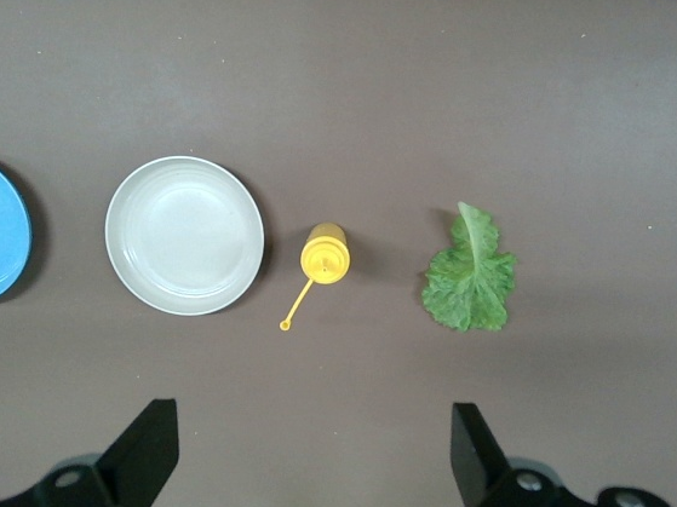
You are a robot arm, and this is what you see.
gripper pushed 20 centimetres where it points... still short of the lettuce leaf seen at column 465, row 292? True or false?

true

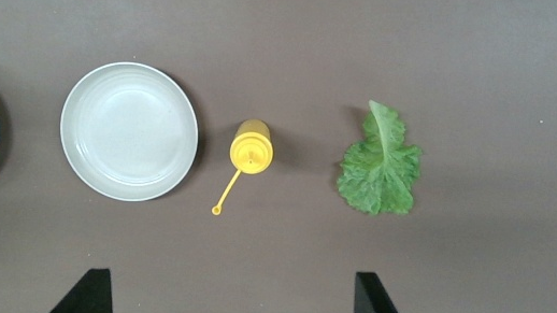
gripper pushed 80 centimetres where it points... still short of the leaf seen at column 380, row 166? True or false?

false

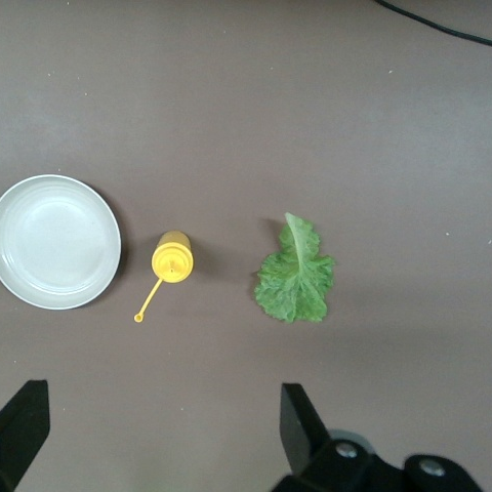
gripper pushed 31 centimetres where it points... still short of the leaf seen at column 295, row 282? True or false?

true

